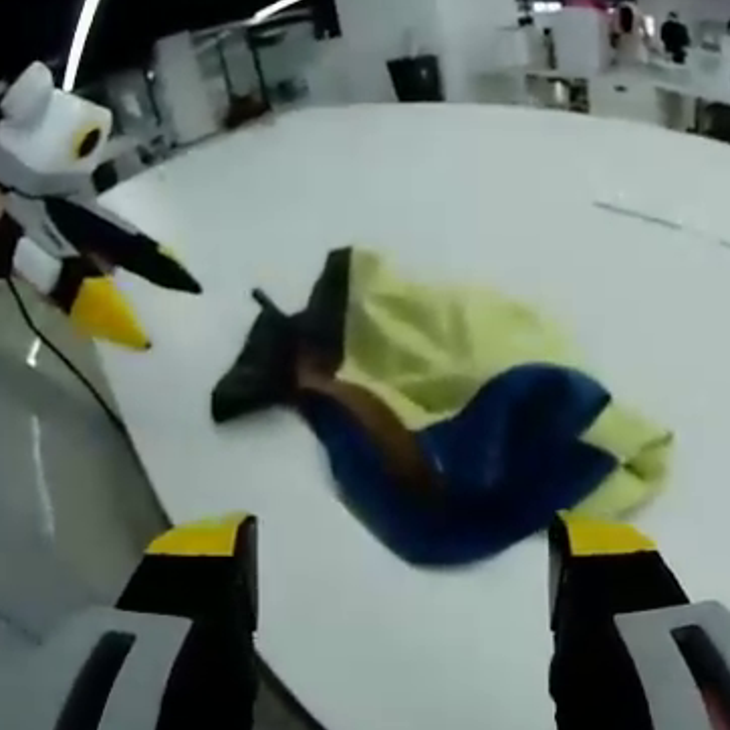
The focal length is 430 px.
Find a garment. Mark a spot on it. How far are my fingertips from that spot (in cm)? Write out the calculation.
Where the fingertips would meet: at (435, 505), depth ~ 12.8 cm
Garment: at (462, 422), depth ~ 20.4 cm
Forward = object depth - fingertip depth = 20.4 - 12.8 = 7.6 cm
Right of the fingertips ~ 1.9 cm
Down from the fingertips ~ -1.1 cm
Distance = sqrt(forward**2 + right**2 + down**2) = sqrt(7.6**2 + 1.9**2 + (-1.1)**2) = 7.9 cm
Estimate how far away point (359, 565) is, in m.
0.203
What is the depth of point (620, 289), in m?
0.357
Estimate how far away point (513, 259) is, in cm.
42.6
